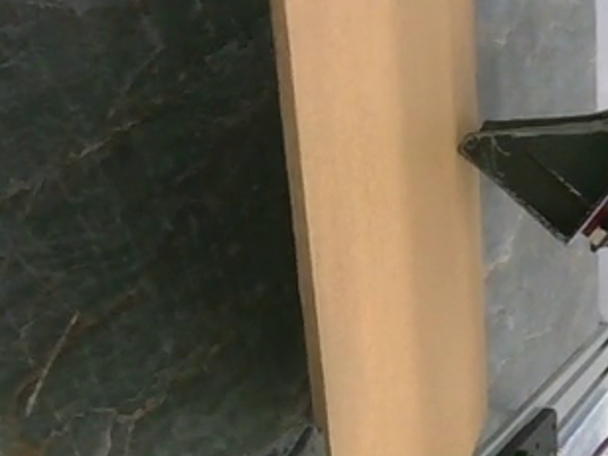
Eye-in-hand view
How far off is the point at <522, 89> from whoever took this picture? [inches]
23.6
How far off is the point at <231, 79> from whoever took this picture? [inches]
13.4
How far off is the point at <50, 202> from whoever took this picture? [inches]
10.8
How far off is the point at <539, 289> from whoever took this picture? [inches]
25.3
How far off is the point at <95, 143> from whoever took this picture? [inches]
11.3
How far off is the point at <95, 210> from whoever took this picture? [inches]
11.3
